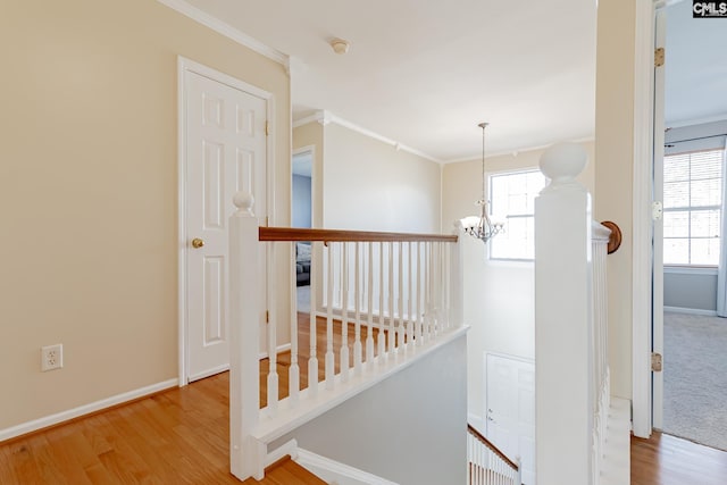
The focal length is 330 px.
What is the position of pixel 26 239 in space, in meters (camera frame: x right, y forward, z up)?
(-1.60, 1.58, 0.02)

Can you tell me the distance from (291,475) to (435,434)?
144cm

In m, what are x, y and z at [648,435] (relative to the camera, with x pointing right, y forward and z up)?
(1.26, 1.47, -0.85)

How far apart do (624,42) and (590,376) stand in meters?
1.64

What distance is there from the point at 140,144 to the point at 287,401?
1671 millimetres

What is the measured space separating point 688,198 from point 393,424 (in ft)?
17.9

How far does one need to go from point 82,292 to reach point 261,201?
4.00 ft

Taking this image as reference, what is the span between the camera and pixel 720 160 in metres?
4.41

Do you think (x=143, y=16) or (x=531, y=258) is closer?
(x=143, y=16)

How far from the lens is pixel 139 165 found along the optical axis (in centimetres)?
194

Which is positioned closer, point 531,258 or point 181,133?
point 181,133

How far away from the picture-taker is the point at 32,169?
159 centimetres

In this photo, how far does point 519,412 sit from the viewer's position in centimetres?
505

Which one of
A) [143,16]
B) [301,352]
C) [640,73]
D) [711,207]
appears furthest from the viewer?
[711,207]

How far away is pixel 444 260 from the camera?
9.08 ft

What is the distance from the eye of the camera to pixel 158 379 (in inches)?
79.4

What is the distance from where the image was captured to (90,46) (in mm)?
1761

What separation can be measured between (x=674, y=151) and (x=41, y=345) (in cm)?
703

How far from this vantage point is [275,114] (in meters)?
2.67

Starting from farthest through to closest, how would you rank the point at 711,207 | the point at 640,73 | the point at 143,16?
the point at 711,207 > the point at 143,16 > the point at 640,73

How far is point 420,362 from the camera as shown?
7.59ft

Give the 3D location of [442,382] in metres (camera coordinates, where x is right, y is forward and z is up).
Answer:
(0.61, 2.57, -1.08)

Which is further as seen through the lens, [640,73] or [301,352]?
[301,352]
